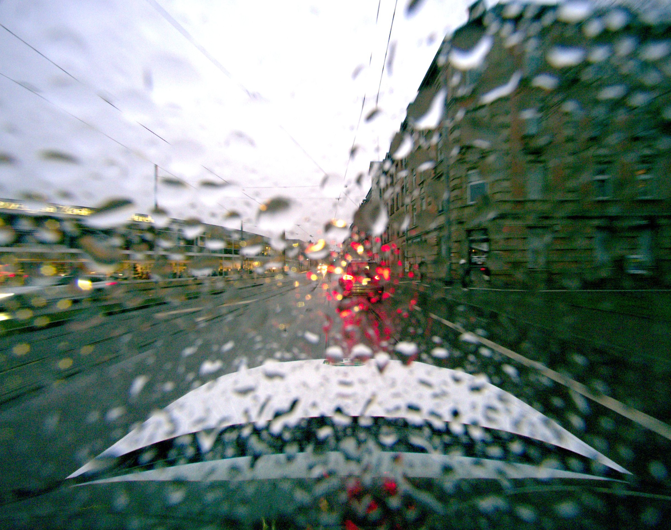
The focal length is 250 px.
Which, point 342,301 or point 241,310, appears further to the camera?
point 342,301

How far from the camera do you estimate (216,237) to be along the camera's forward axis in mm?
35631

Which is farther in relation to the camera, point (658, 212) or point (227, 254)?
point (227, 254)

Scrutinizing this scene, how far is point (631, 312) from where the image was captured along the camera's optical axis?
7021 mm

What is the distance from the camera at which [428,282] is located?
17.7 meters

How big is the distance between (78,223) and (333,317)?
1081 inches

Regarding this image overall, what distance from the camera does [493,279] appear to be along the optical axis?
47.2 feet

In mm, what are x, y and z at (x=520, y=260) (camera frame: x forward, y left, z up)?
(14031, -10101, 146)

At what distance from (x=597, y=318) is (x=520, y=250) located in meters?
8.52

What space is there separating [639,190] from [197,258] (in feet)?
133

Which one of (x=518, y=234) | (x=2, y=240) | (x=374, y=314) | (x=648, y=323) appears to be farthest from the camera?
(x=2, y=240)

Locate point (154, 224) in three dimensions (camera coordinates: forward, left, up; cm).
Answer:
(2665, 1967, 409)

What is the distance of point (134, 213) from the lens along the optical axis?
84.8 feet

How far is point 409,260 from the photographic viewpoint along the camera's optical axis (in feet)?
84.1

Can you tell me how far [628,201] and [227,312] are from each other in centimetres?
2180

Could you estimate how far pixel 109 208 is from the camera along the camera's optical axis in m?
24.2

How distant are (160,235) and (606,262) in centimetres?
3913

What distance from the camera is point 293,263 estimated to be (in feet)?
260

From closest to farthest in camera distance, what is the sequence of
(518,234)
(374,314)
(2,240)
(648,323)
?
(648,323) < (374,314) < (518,234) < (2,240)

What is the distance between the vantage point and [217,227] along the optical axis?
113 feet

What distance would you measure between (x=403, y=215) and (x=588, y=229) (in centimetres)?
1549

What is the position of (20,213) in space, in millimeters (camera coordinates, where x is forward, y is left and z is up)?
(20521, 26169, 4034)

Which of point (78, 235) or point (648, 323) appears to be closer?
point (648, 323)
